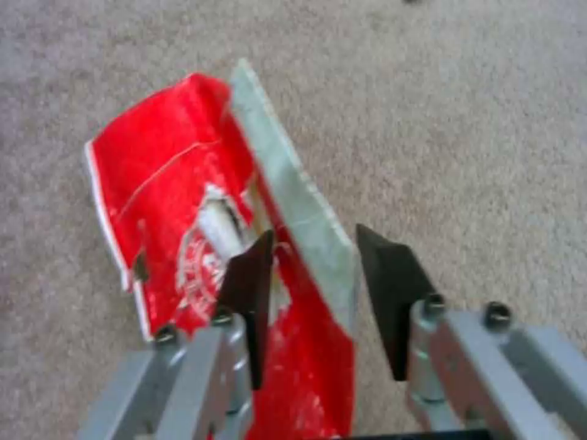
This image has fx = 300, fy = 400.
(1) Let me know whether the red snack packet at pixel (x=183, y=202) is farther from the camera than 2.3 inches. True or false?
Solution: true
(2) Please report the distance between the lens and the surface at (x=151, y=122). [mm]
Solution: 146 millimetres
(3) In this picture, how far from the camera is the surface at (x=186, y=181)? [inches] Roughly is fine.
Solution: 5 inches
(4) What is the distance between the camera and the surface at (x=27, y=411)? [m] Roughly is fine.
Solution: 0.12 metres
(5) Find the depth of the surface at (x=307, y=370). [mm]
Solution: 116 millimetres
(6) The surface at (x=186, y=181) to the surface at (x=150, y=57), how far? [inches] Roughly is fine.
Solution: 4 inches
